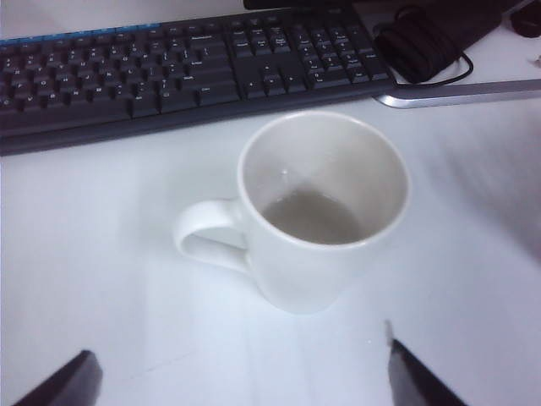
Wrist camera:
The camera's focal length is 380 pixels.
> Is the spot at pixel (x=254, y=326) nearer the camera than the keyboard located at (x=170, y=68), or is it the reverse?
The spot at pixel (x=254, y=326)
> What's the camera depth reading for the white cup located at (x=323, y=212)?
27.0 centimeters
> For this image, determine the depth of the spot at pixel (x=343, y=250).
16.6 centimeters
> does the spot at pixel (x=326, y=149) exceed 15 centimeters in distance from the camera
Yes
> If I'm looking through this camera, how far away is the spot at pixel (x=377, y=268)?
29.3 centimeters
